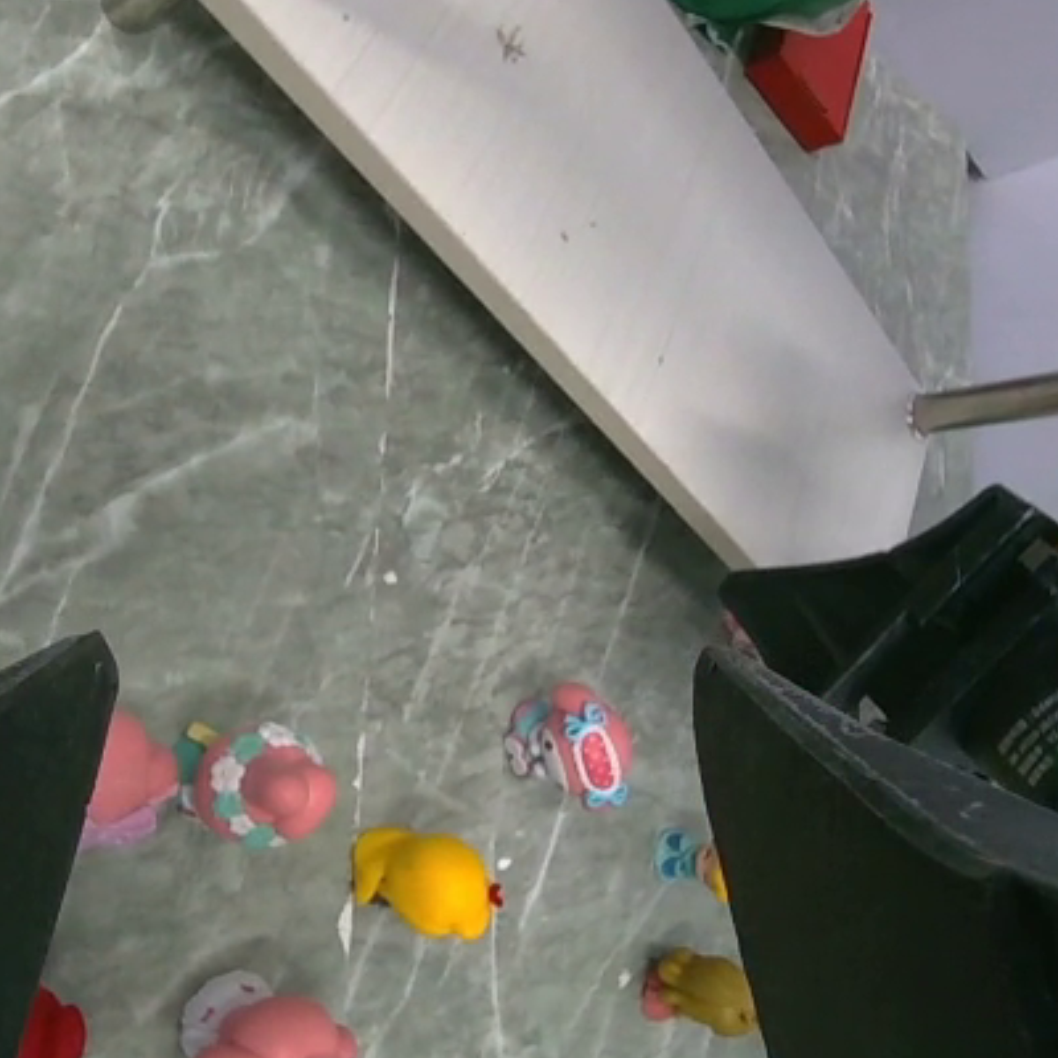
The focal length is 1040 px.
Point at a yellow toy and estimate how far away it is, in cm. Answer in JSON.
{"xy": [432, 882], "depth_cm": 38.2}
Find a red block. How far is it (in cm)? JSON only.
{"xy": [808, 75], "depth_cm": 64.9}
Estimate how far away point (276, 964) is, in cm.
39.0
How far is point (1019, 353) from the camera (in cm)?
86.4
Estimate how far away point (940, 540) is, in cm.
33.6
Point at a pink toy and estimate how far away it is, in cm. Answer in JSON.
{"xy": [268, 1054], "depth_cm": 32.9}
